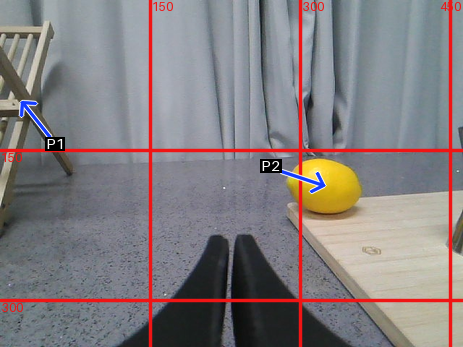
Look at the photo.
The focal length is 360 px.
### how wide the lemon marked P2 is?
around 9 centimetres

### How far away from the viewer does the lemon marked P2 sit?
around 40 centimetres

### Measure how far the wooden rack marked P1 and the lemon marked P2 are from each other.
around 41 centimetres

